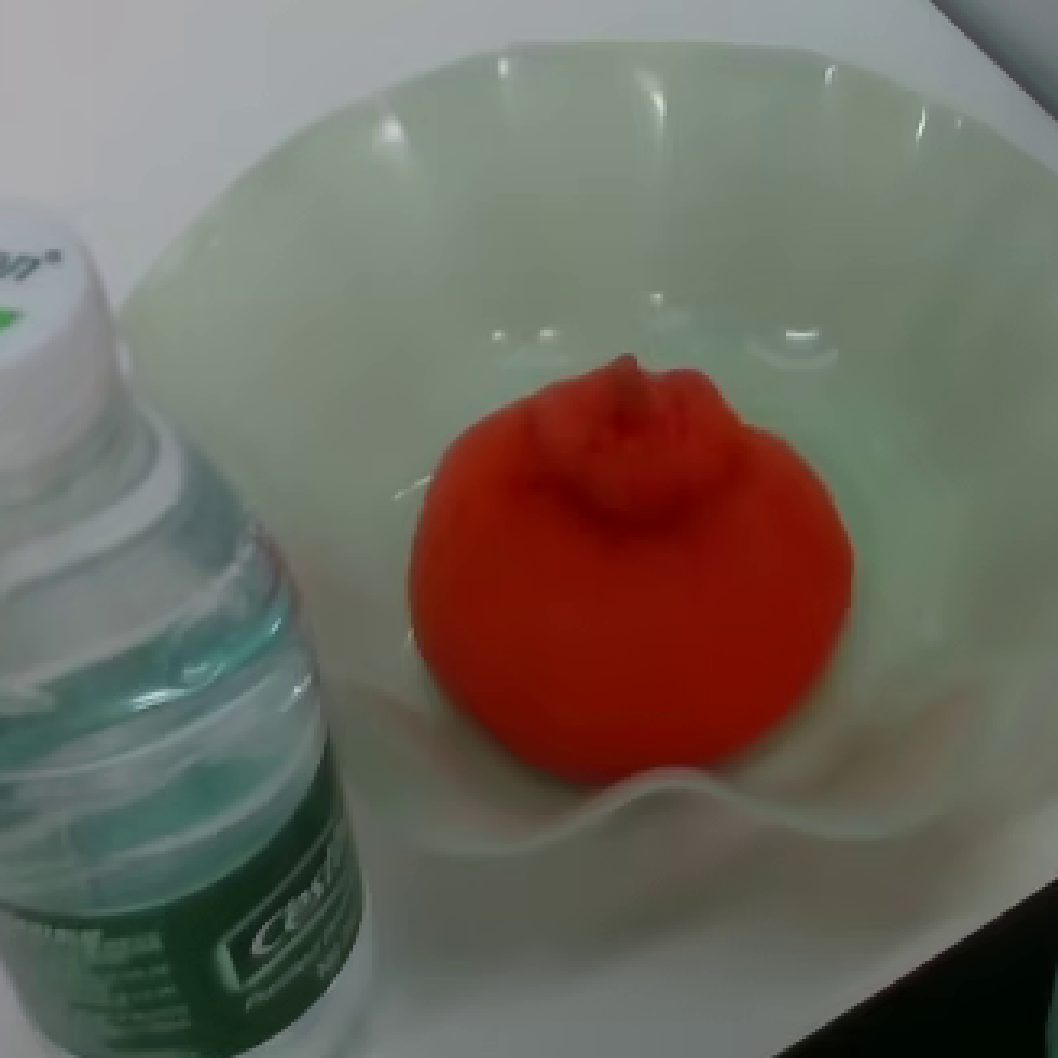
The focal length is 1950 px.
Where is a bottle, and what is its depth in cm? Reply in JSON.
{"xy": [79, 690], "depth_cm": 25.5}
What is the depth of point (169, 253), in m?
0.406
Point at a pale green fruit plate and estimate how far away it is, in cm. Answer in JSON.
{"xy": [1046, 331], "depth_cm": 43.6}
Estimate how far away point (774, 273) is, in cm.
46.7
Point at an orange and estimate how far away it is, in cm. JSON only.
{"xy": [632, 606], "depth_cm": 36.7}
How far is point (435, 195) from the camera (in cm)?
44.0
